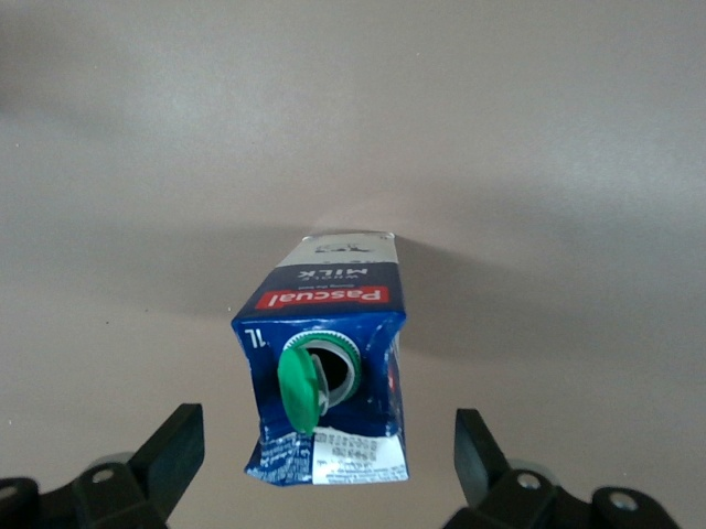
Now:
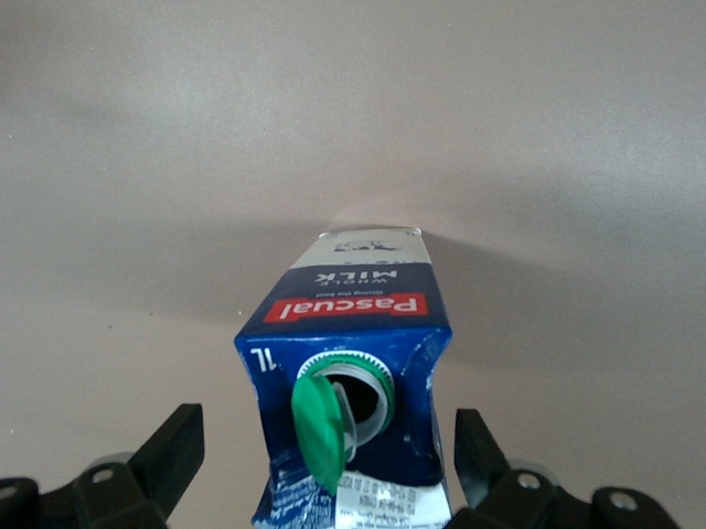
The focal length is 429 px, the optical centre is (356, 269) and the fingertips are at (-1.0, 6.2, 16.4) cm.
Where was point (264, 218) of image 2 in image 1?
[252, 223]
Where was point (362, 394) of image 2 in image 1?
[335, 366]
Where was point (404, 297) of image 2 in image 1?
[371, 289]
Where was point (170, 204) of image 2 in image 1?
[165, 209]
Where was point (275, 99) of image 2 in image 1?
[263, 116]
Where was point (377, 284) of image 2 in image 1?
[350, 279]
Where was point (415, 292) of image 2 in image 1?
[380, 285]
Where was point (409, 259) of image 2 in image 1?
[379, 259]
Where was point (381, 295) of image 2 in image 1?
[352, 288]
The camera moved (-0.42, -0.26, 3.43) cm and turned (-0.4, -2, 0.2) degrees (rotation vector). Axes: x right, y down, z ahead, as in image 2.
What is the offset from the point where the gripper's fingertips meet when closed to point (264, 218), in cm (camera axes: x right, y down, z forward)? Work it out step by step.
Same point in image 1: (252, 223)
Lens distortion: small
Corrected for the turn = (252, 223) rotated by (0.4, 2, -0.2) degrees = (267, 221)
Disparity in x = 267 - 264 = 3 px, too small to triangulate
Depth by eye: about 31.7 cm
Right of the camera = (x - centre x) * depth / focal length = (264 - 356) * 31.7 / 429 = -6.8 cm
Down from the camera = (y - centre y) * depth / focal length = (218 - 269) * 31.7 / 429 = -3.8 cm
From the fingertips = (right, down, depth) - fingertips = (-6.8, -3.8, 31.7) - (-1.0, 6.2, 16.4) = (-5.8, -10.0, 15.3) cm
If I closed now, would that point be between the fingertips? no
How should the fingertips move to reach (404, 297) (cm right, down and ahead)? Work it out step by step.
Same point in image 1: (371, 289)
Lens distortion: small
Corrected for the turn = (371, 289) rotated by (0.4, 2, -0.2) degrees = (386, 286)
Disparity in x = 386 - 404 = -18 px
Pixels from centre = 386 - 356 = 30 px
Depth = (focal length * move right - pixels from centre * move ahead) / disparity = (429 * (-0.42) - 30 * 3.43) / (-18) = (-180.18 - 102.9) / (-18) = -283.08 / (-18) = 15.7 cm
Right of the camera = (x - centre x) * depth / focal length = (404 - 356) * 15.7 / 429 = 1.8 cm
Down from the camera = (y - centre y) * depth / focal length = (297 - 269) * 15.7 / 429 = 1.0 cm
From the fingertips = (right, down, depth) - fingertips = (1.8, 1.0, 15.7) - (-1.0, 6.2, 16.4) = (2.8, -5.2, -0.7) cm
If I closed now, would that point be between the fingertips? no
